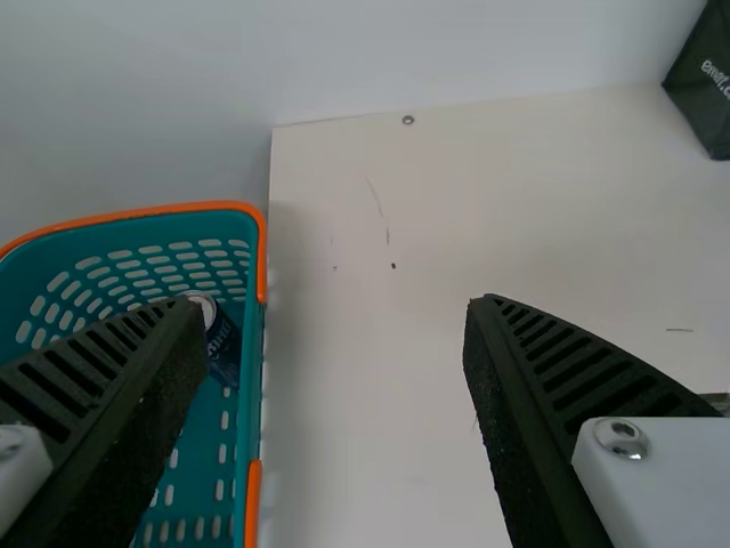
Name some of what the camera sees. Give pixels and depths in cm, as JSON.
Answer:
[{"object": "teal basket", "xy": [253, 400], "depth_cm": 35.0}]

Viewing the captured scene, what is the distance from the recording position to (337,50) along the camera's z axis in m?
0.48

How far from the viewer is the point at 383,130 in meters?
0.54

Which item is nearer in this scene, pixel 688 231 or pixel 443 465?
pixel 443 465

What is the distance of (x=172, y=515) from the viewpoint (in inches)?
18.70

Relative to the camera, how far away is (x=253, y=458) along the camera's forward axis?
31.6 centimetres

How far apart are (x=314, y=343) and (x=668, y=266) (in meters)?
0.34

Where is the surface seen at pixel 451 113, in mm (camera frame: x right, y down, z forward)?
(105, -188, 543)

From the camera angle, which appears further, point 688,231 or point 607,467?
point 688,231

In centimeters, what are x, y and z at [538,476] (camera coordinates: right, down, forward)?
(2.7, 3.2, 6.8)

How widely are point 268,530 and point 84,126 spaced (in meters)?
0.50

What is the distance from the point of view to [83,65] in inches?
18.52

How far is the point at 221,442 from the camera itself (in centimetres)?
50.9

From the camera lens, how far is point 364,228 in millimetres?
469

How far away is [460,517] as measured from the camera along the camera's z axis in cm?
33.0

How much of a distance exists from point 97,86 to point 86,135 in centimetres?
8.2

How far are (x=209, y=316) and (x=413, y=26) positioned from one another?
0.36 meters

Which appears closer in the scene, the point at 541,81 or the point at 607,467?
the point at 607,467
